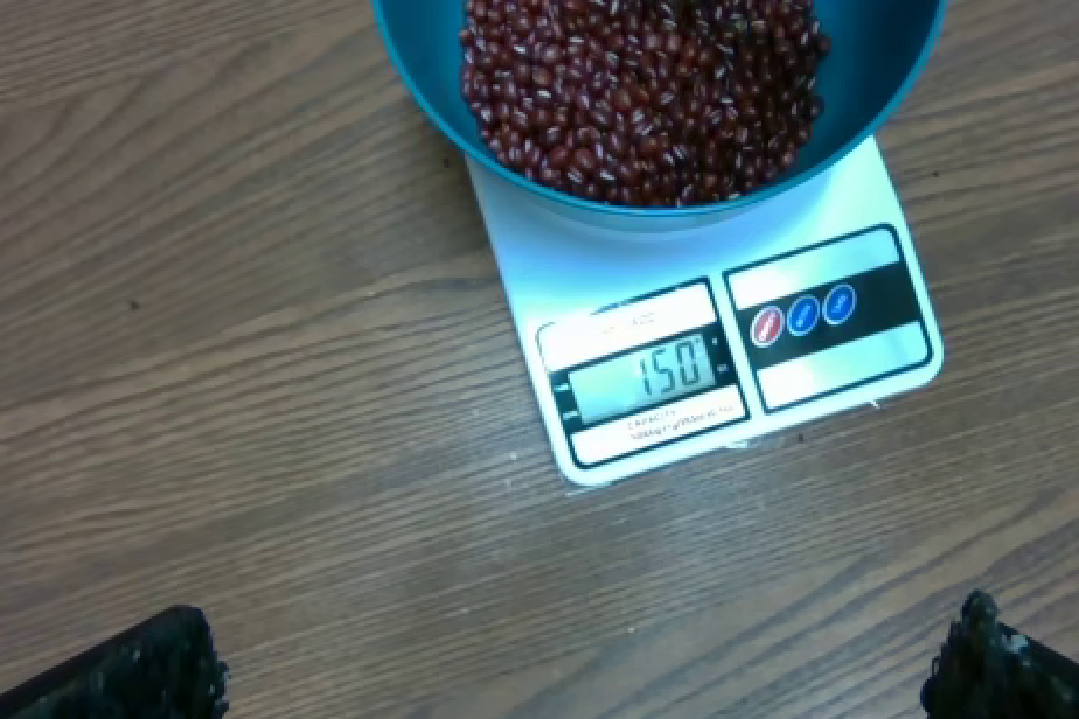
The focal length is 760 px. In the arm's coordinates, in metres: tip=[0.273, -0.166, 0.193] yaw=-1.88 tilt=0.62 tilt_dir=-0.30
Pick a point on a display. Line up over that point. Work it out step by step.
Display: pixel (659, 372)
Spot straight below the gripper: (588, 555)
Gap right in the image ≈ 0.026 m
Gap up in the image ≈ 0.068 m
Image right, in the arm's axes = (cos(yaw), sin(yaw)) = (cos(-1.88), sin(-1.88)) = (-0.304, -0.953)
Image up, in the arm's axes = (-sin(yaw), cos(yaw)) = (0.953, -0.304)
Move = gap right × image right + gap up × image up = 0.026 × (-0.304, -0.953) + 0.068 × (0.953, -0.304) = (0.057, -0.045) m
Target = tip + move = (0.273, -0.166) + (0.057, -0.045) = (0.330, -0.211) m
Distance to move = √(0.057² + (-0.045)²) = 0.073 m
Lined up before moving (within 0.02 m)? 0.073 ≥ 0.02, so no
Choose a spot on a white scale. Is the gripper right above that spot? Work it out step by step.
White scale: pixel (720, 327)
Spot straight below the gripper: (588, 555)
Gap right in the image ≈ 0.049 m
Gap up in the image ≈ 0.085 m
Image right, in the arm's axes = (cos(yaw), sin(yaw)) = (cos(-1.88), sin(-1.88)) = (-0.304, -0.953)
Image up, in the arm's axes = (-sin(yaw), cos(yaw)) = (0.953, -0.304)
Move = gap right × image right + gap up × image up = 0.049 × (-0.304, -0.953) + 0.085 × (0.953, -0.304) = (0.066, -0.073) m
Target = tip + move = (0.273, -0.166) + (0.066, -0.073) = (0.339, -0.239) m
Distance to move = √(0.066² + (-0.073)²) = 0.098 m
Lined up (within 0.02 m)? 0.098 ≥ 0.02, so no
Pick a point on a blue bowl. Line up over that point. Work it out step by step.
Blue bowl: pixel (881, 5)
Spot straight below the gripper: (588, 555)
Gap right in the image ≈ 0.089 m
Gap up in the image ≈ 0.173 m
Image right, in the arm's axes = (cos(yaw), sin(yaw)) = (cos(-1.88), sin(-1.88)) = (-0.304, -0.953)
Image up, in the arm's axes = (-sin(yaw), cos(yaw)) = (0.953, -0.304)
Move = gap right × image right + gap up × image up = 0.089 × (-0.304, -0.953) + 0.173 × (0.953, -0.304) = (0.138, -0.137) m
Target = tip + move = (0.273, -0.166) + (0.138, -0.137) = (0.411, -0.303) m
Distance to move = √(0.138² + (-0.137)²) = 0.194 m
Lined up before moving (within 0.02 m)? 0.194 ≥ 0.02, so no
